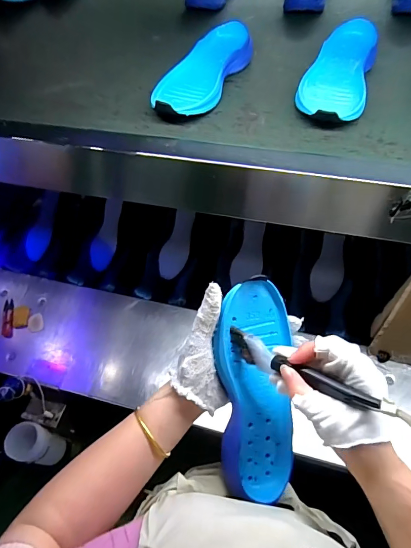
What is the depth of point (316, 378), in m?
0.322
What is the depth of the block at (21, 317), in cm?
84.2
